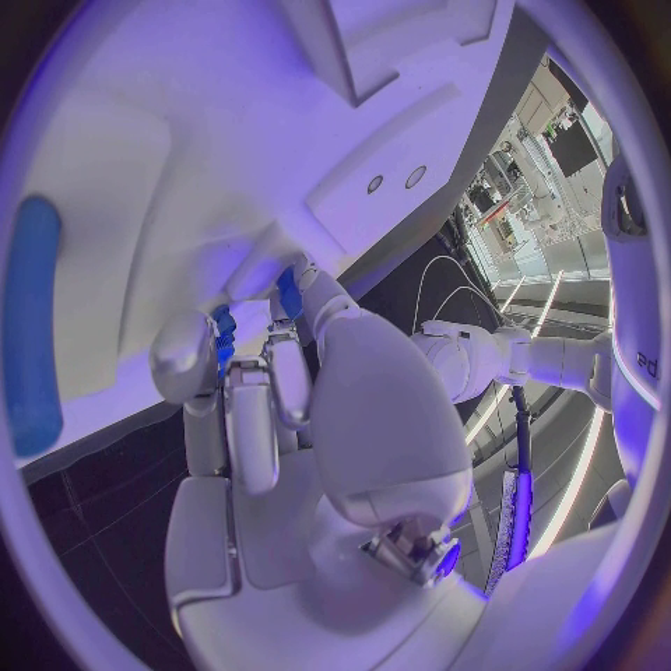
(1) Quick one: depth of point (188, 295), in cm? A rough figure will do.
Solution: About 9 cm.
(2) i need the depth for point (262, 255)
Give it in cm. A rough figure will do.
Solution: Somewhere near 10 cm.
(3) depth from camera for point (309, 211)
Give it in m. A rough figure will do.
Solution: Close to 0.10 m.
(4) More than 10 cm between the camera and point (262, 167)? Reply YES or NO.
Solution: NO
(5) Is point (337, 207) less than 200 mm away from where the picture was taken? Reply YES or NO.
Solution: YES
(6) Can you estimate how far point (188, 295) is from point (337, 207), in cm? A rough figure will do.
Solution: Roughly 10 cm.
